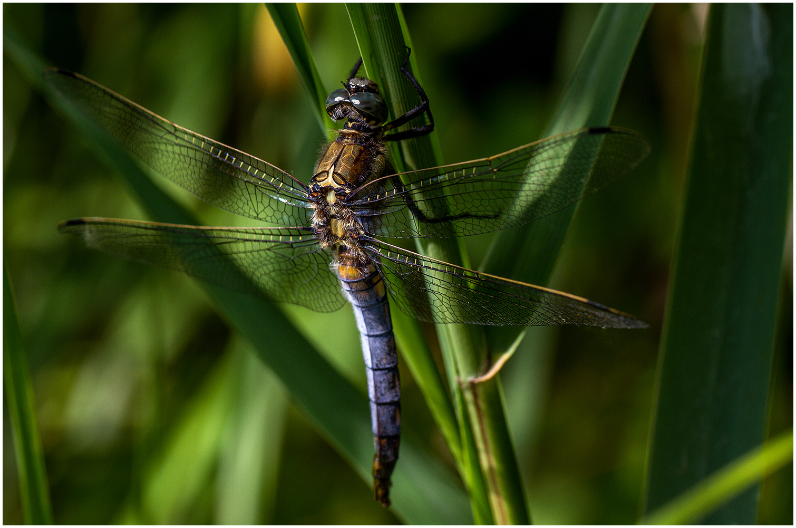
Relative to the camera, the dragonfly sits at a depth of 7.5 centimetres.
The segment joining the spot at x=488, y=193 and the dragonfly at x=359, y=224 has a length of 1.8 centimetres.
Going straight from the spot at x=477, y=180 to the spot at x=773, y=126 covers 3.3 centimetres.
The depth at the spot at x=262, y=319 is 6.9 centimetres.
The camera sees the spot at x=477, y=180 at a depth of 6.6 centimetres.
The spot at x=488, y=193 lies at roughly 6.6 centimetres from the camera.
